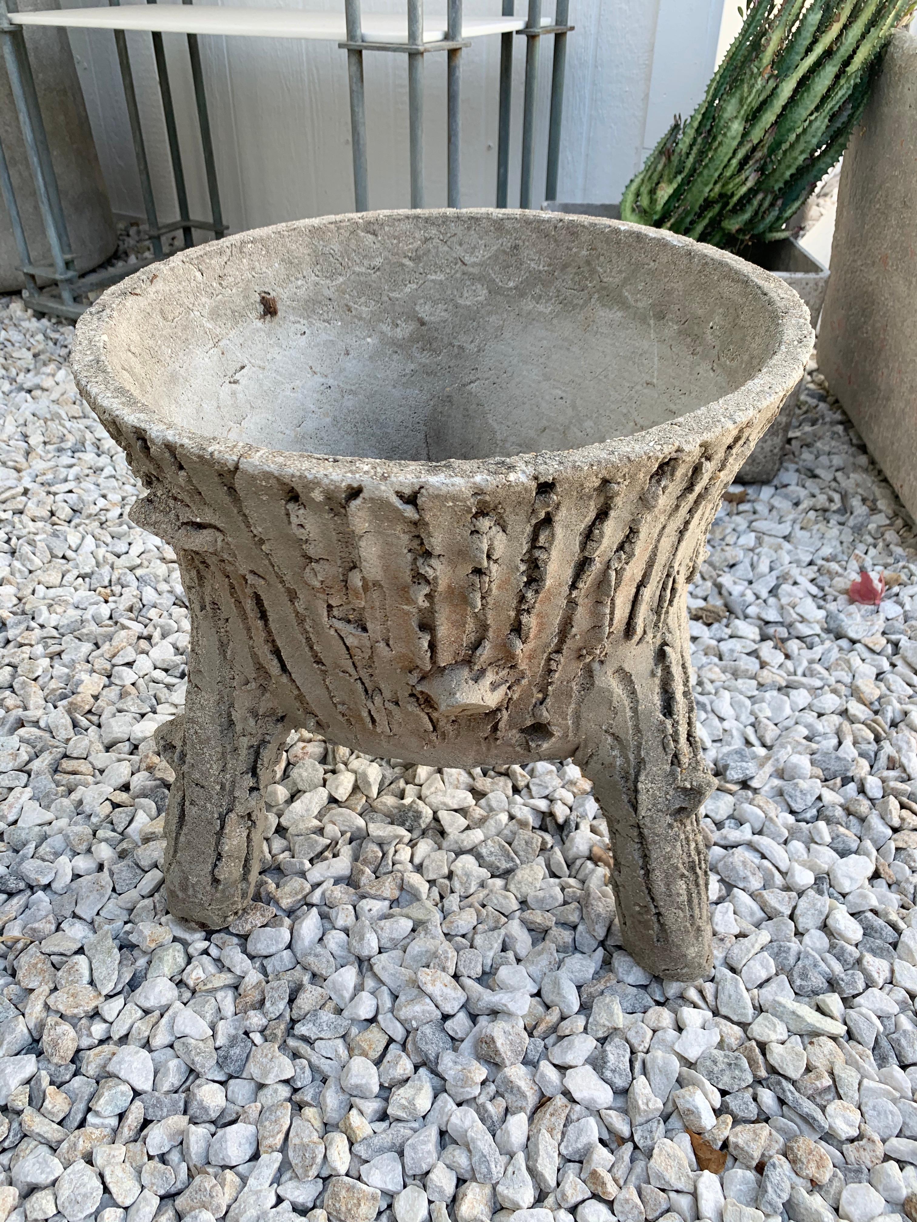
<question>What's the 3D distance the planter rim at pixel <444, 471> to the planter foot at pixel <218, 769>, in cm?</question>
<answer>Approximately 33.2 centimetres.</answer>
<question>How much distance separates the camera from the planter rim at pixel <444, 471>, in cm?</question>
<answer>About 74.3 centimetres.</answer>
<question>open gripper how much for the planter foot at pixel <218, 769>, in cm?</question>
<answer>Approximately 6.9 centimetres.</answer>
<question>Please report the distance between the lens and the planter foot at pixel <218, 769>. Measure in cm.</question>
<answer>97.3 centimetres or so.</answer>
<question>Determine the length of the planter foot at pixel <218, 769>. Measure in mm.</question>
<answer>Roughly 237 millimetres at its longest.</answer>
